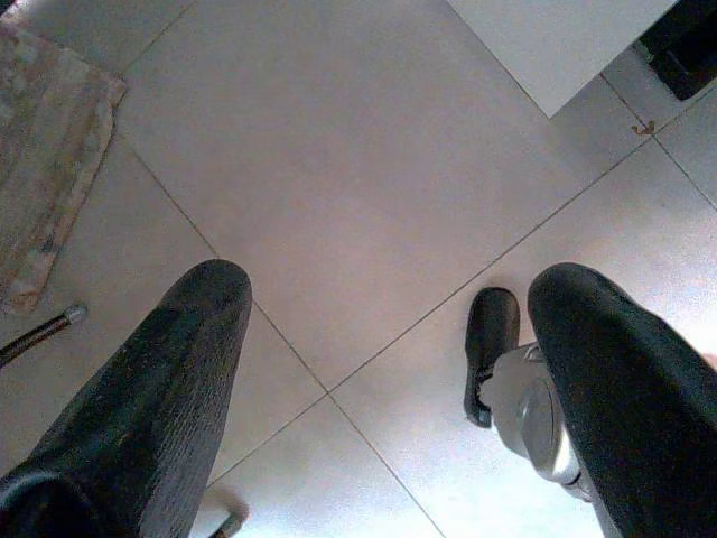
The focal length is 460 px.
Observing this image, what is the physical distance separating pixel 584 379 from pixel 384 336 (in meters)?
0.55

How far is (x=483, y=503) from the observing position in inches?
24.24

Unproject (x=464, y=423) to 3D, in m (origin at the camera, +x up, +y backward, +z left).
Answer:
(-0.214, -0.617, -0.140)

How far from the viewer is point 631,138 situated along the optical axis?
1.917 ft

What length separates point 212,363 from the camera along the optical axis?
0.248ft

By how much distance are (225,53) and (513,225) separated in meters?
0.48

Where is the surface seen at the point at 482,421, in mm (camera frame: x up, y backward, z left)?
(-200, -579, -155)

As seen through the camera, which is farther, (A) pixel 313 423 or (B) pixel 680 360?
(A) pixel 313 423

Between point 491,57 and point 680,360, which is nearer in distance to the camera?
point 680,360

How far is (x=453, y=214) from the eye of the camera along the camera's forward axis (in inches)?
24.14

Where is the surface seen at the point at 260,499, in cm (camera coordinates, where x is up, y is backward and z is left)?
(-33.9, -65.5, 14.6)

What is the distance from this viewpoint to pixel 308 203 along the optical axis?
0.64 m

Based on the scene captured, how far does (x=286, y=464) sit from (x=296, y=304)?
9.11 inches

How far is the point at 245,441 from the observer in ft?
2.15

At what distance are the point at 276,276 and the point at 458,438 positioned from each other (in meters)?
0.34

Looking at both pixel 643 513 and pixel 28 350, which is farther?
pixel 28 350

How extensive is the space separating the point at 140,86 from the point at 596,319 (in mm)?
755

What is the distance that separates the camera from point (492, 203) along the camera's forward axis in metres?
0.61

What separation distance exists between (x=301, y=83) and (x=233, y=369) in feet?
2.01

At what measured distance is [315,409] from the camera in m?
0.64

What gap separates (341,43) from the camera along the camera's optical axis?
2.071ft
